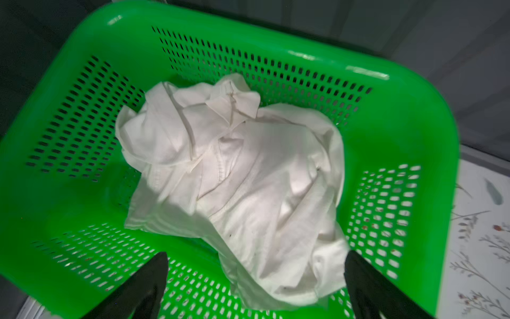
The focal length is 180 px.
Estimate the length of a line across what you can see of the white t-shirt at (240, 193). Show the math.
Actual size ≈ 26.3 cm
Edges: (130, 204), (343, 183)
Size in pixels = √((343 − 130)² + (204 − 183)²) = 214 px
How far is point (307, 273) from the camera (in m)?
0.165
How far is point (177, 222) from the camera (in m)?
0.214
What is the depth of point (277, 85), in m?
0.201
